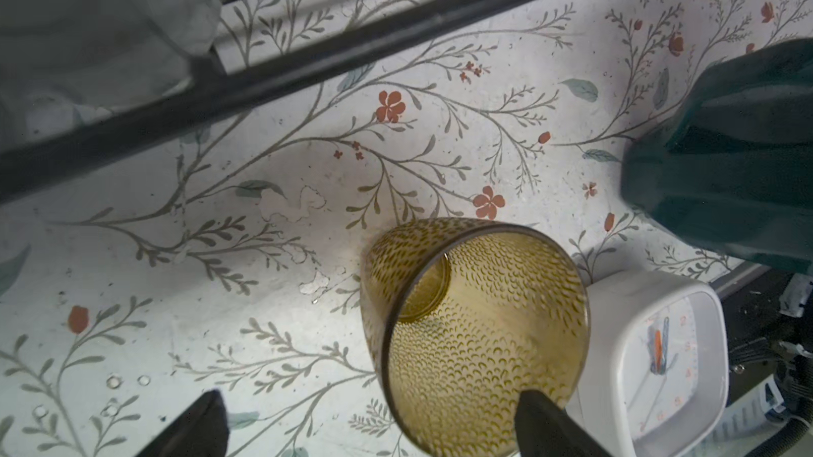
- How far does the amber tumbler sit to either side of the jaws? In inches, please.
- Just about 1.5 inches to the right.
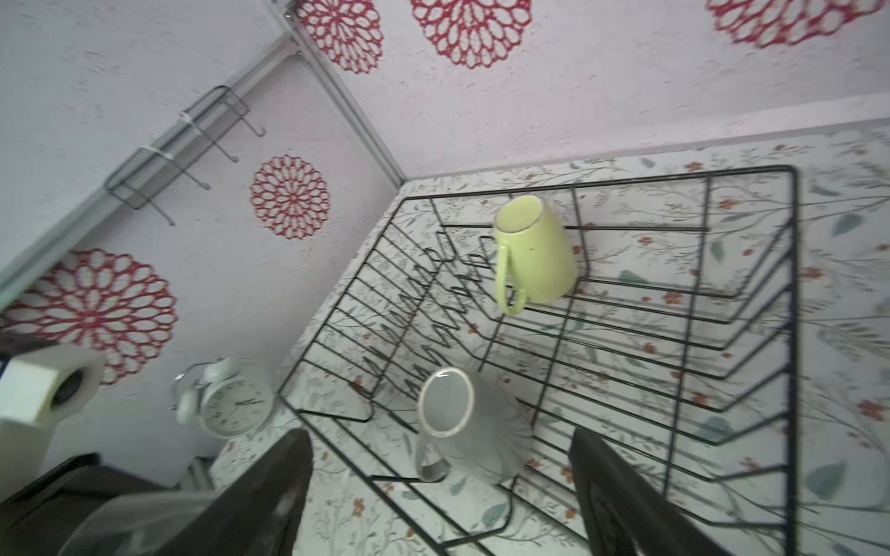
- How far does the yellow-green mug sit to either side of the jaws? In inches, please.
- Just about 3.9 inches to the right.
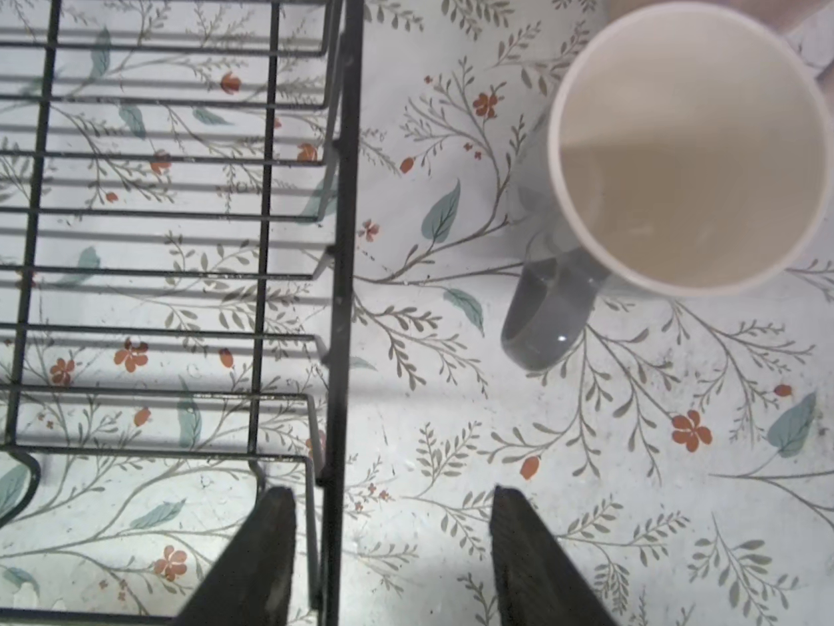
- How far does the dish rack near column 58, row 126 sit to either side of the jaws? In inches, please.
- Just about 7.2 inches to the left.
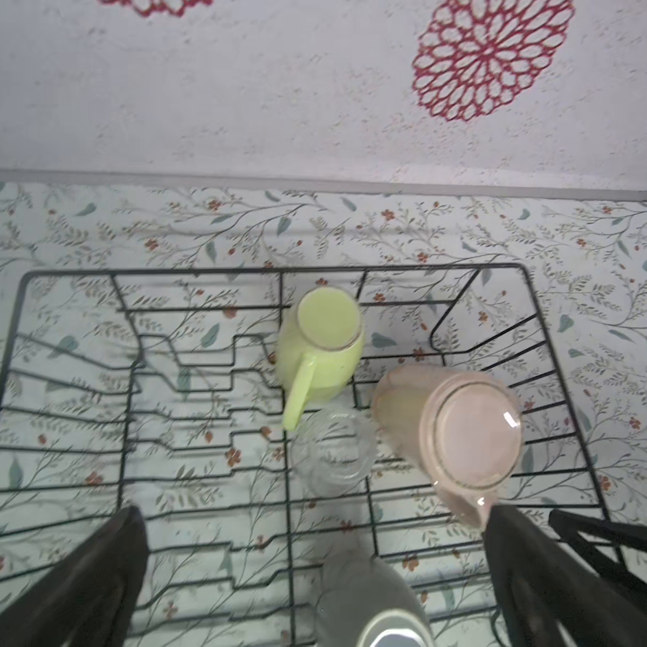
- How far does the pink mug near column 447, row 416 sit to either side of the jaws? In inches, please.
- Just about 3.3 inches to the right.
